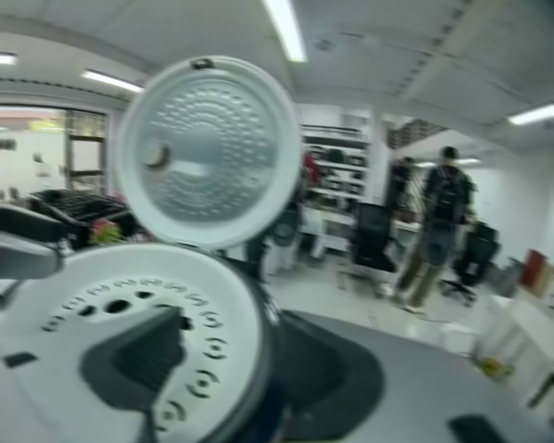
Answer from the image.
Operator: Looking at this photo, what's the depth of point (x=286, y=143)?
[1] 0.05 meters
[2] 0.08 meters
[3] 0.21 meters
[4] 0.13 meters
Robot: [3]
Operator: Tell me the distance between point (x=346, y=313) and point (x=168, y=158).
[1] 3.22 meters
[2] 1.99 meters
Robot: [2]
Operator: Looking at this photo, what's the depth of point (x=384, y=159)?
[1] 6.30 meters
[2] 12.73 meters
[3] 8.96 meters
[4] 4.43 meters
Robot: [4]
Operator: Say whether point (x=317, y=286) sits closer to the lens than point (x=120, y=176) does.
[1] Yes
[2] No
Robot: [2]
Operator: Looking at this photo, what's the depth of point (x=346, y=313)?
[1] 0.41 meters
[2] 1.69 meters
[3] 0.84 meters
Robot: [2]
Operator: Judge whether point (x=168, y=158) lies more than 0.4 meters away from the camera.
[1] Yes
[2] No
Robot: [2]
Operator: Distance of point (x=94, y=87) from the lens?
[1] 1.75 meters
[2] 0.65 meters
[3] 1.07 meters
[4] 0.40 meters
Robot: [1]
